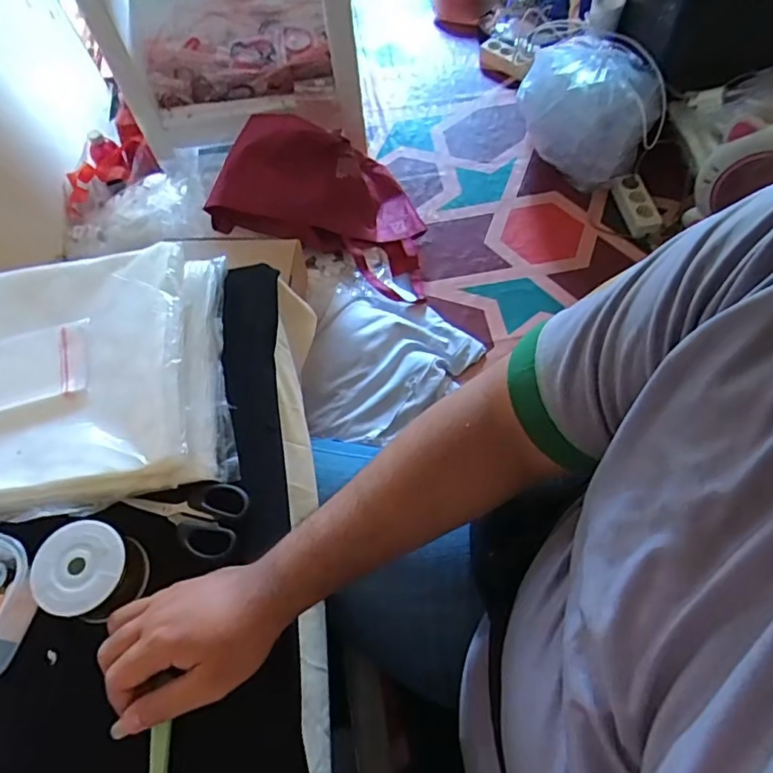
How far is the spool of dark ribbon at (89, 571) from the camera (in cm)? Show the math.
Endpoints: (29, 571), (150, 571)
Actual size ~ 9.3 cm
Size in the image = 150 - 29 = 121 px
Focal length ~ 570 px
Depth = focal length * actual size / size in the image = 570 * 9.3 / 121 = 43.8 cm
